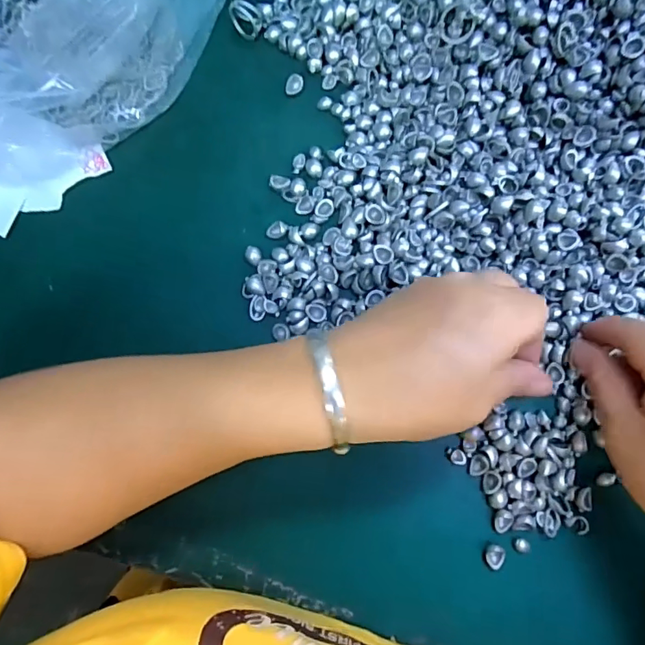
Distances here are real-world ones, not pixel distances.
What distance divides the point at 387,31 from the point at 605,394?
241mm

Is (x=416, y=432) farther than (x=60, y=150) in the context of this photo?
No

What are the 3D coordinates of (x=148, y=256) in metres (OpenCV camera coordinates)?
(-0.104, -0.040, 0.294)

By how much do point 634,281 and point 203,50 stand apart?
29.8cm

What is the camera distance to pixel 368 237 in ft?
0.921

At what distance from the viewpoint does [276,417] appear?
0.193 m

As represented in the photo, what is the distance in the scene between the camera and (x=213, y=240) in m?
0.294

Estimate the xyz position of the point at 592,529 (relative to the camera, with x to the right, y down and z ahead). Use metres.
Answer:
(0.151, 0.115, 0.254)

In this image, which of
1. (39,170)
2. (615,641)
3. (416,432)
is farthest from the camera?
(39,170)

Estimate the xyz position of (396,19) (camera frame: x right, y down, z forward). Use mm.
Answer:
(45, -182, 292)

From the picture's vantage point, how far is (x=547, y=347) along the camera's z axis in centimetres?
26.4

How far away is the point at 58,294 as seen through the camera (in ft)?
0.971

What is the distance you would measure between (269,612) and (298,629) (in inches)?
0.59

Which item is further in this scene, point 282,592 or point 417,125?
point 417,125

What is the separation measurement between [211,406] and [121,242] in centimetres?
15.0

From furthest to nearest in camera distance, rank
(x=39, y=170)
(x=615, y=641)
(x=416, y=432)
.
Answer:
(x=39, y=170) → (x=615, y=641) → (x=416, y=432)

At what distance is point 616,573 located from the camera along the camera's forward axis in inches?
9.88

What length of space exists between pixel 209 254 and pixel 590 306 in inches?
8.80

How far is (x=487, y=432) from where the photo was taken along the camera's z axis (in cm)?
25.9

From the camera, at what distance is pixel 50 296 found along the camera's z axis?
29.5 centimetres

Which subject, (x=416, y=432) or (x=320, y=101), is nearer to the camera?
(x=416, y=432)

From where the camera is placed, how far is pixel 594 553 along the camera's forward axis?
252mm

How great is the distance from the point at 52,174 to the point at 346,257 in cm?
19.0
